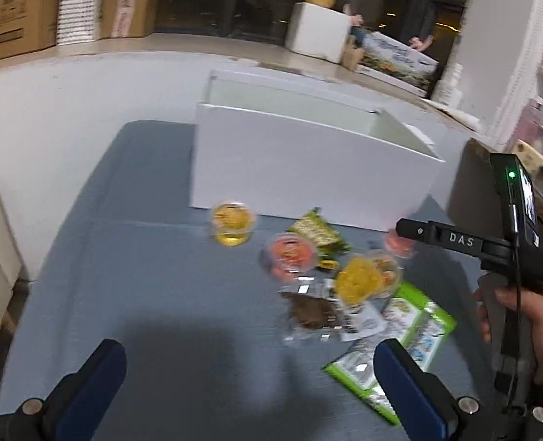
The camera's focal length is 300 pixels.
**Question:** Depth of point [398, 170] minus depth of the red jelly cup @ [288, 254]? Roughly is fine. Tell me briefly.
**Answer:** 0.06 m, approximately.

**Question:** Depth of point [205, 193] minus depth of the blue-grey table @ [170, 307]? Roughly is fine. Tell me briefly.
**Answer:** 0.10 m, approximately.

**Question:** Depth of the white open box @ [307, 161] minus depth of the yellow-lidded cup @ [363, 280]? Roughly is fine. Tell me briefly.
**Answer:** 0.04 m, approximately.

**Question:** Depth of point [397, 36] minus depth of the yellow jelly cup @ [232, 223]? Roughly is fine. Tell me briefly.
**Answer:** 0.73 m, approximately.

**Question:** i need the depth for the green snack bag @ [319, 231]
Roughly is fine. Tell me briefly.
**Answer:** Somewhere near 0.29 m.

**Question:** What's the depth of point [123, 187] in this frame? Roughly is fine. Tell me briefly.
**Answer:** Point [123, 187] sits about 0.33 m away.

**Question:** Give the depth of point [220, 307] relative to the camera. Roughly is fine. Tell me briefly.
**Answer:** Point [220, 307] sits about 0.23 m away.

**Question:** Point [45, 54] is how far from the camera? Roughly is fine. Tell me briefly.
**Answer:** Roughly 0.44 m.

